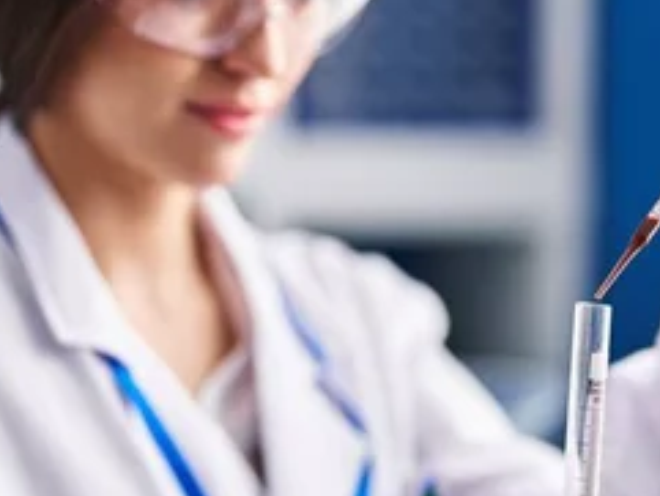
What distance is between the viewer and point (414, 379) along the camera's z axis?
1.50 meters

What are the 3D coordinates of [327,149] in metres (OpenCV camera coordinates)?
(0.00, -0.13, 2.56)

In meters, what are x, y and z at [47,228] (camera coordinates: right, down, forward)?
(-0.20, -0.01, 1.31)

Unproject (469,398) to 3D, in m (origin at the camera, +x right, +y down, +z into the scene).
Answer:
(0.11, 0.12, 1.51)

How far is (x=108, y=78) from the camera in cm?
127

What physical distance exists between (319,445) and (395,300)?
0.20 meters

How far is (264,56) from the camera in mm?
1238

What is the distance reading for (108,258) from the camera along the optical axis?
1.38 m

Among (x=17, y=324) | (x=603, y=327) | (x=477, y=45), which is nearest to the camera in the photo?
(x=603, y=327)

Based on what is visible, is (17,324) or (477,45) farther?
(477,45)

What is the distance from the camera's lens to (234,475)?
4.29ft

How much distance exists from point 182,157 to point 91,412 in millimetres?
183

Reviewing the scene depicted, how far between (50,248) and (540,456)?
41 cm

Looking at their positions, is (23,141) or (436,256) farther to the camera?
(436,256)

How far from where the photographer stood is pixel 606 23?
2.75 m

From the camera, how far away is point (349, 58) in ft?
8.50

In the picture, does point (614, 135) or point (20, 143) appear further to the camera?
point (614, 135)

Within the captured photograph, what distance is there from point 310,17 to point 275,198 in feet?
4.09

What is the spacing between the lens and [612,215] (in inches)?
109

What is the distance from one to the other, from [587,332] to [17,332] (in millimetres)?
410

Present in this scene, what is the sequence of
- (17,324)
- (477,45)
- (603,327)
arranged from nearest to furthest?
(603,327)
(17,324)
(477,45)

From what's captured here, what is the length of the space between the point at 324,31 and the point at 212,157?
0.44 ft

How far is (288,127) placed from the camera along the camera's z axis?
255 centimetres
